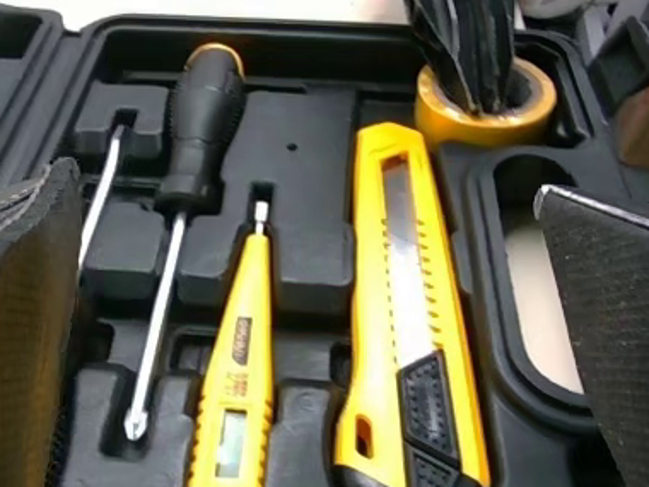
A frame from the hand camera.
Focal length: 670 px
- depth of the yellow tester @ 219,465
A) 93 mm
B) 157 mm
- B
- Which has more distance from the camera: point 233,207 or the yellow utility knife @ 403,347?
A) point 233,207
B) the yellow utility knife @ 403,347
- A
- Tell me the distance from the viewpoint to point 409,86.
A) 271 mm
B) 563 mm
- A
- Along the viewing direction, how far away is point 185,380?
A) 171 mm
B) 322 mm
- A
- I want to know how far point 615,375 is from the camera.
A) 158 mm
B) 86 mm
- B
